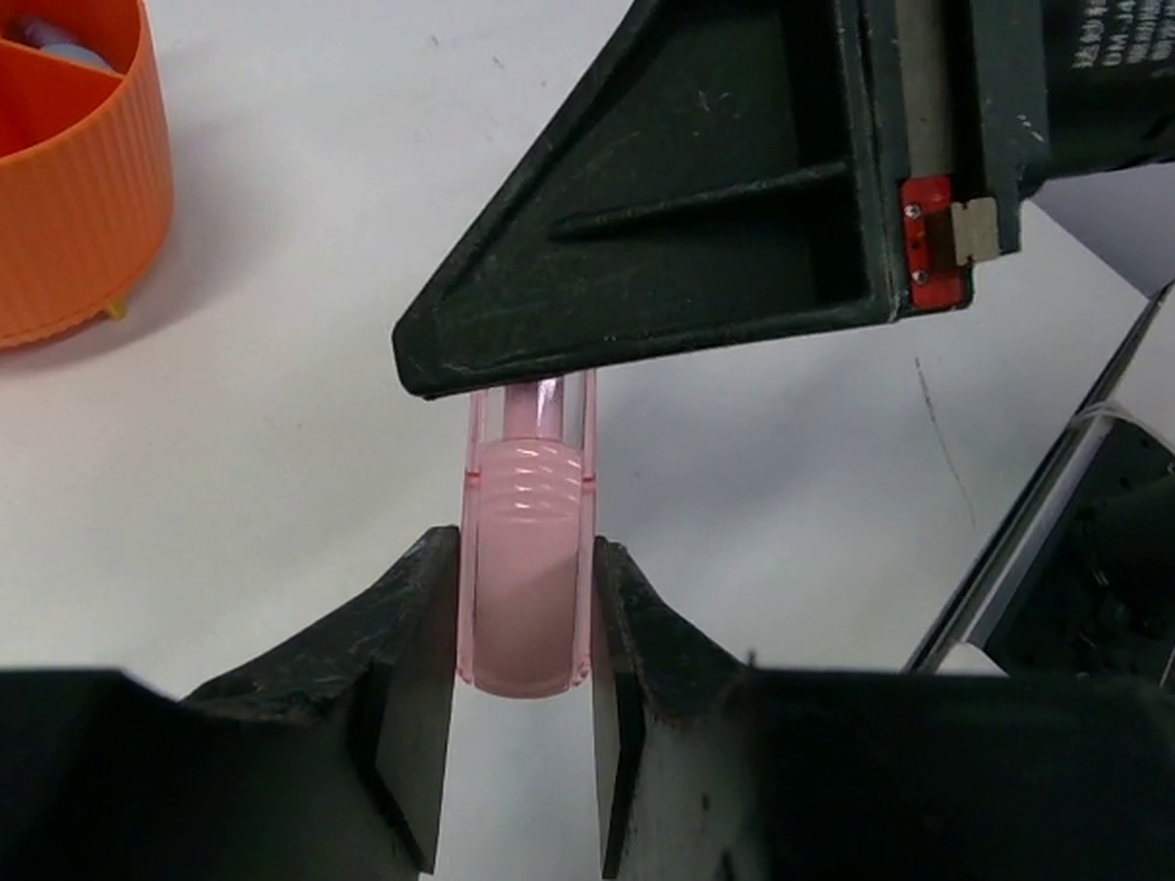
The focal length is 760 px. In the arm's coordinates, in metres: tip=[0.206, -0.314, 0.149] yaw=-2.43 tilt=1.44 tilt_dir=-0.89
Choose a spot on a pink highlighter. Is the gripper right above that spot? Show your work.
Pink highlighter: at (527, 521)
Where the gripper would land: (524, 556)
Gap right in the image ≈ -0.001 m
Gap up in the image ≈ 0.005 m
Image right, in the arm's axes = (cos(yaw), sin(yaw)) = (cos(-2.43), sin(-2.43)) = (-0.757, -0.653)
Image up, in the arm's axes = (-sin(yaw), cos(yaw)) = (0.653, -0.757)
Move = gap right × image right + gap up × image up = -0.001 × (-0.757, -0.653) + 0.005 × (0.653, -0.757) = (0.004, -0.003) m
New position = tip + move = (0.206, -0.314) + (0.004, -0.003) = (0.210, -0.317) m
Distance to move = √(0.004² + (-0.003)²) = 0.005 m
Lined up (within 0.02 m)? 0.005 < 0.02, so yes
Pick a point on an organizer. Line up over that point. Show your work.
Organizer: at (55, 165)
Where the gripper would land: (524, 556)
Gap right in the image ≈ -0.134 m
Gap up in the image ≈ 0.125 m
Image right, in the arm's axes = (cos(yaw), sin(yaw)) = (cos(-2.43), sin(-2.43)) = (-0.757, -0.653)
Image up, in the arm's axes = (-sin(yaw), cos(yaw)) = (0.653, -0.757)
Move = gap right × image right + gap up × image up = -0.134 × (-0.757, -0.653) + 0.125 × (0.653, -0.757) = (0.183, -0.007) m
New position = tip + move = (0.206, -0.314) + (0.183, -0.007) = (0.389, -0.321) m
Distance to move = √(0.183² + (-0.007)²) = 0.183 m
Lined up before the move (within 0.02 m)? 0.183 ≥ 0.02, so no
